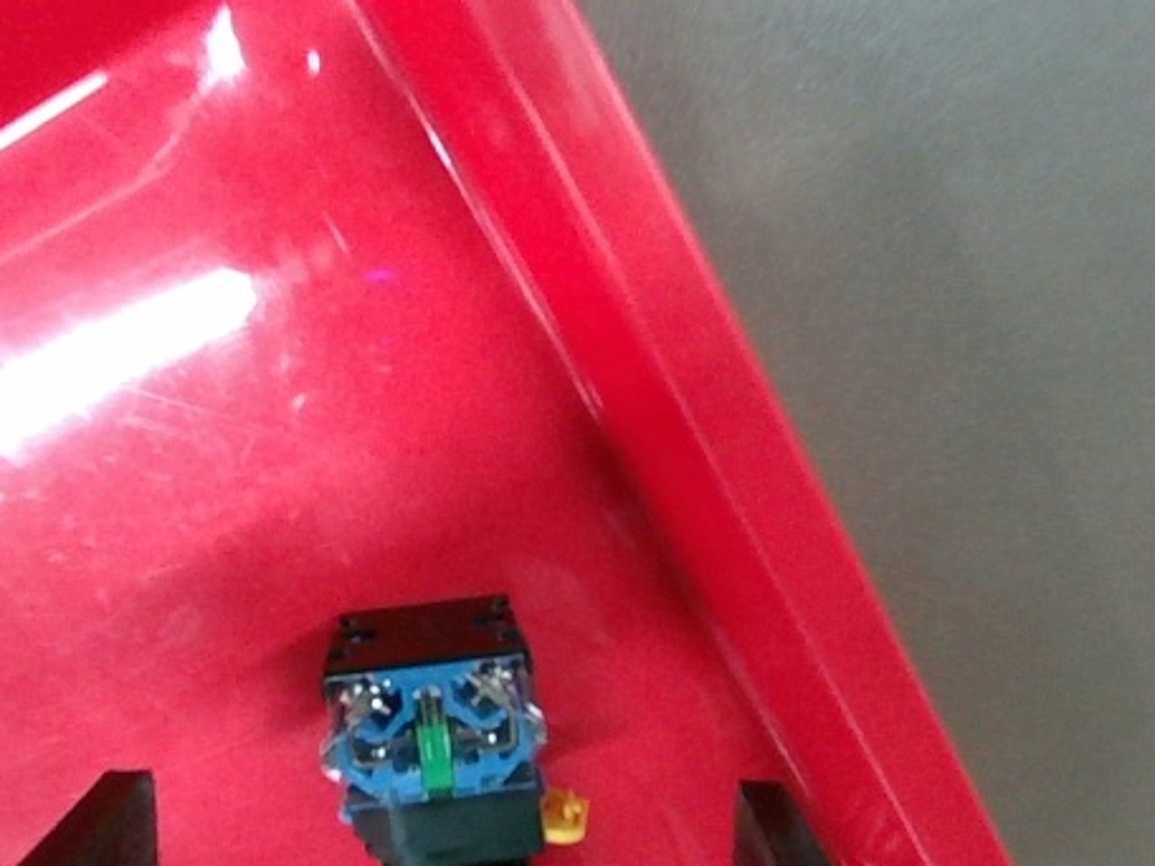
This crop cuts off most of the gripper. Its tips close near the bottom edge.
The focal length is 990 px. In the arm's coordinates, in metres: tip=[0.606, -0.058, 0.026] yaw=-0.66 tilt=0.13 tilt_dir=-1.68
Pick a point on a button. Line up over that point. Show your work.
Button: at (434, 791)
Where the gripper would land: (448, 837)
Error right in the picture: about -0.002 m
Error up in the picture: about 0.009 m
Picture right, in the arm's axes = (cos(yaw), sin(yaw)) = (cos(-0.66), sin(-0.66)) = (0.790, -0.613)
Picture up, in the arm's axes = (-sin(yaw), cos(yaw)) = (0.613, 0.790)
Move = error right * picture right + error up * picture up = -0.002 * (0.790, -0.613) + 0.009 * (0.613, 0.790) = (0.004, 0.008) m
New position = tip + move = (0.606, -0.058) + (0.004, 0.008) = (0.610, -0.050) m
Length of the move = sqrt(0.004^2 + 0.008^2) = 0.009 m
Already lined up (within 0.02 m)? 0.009 < 0.02, so yes
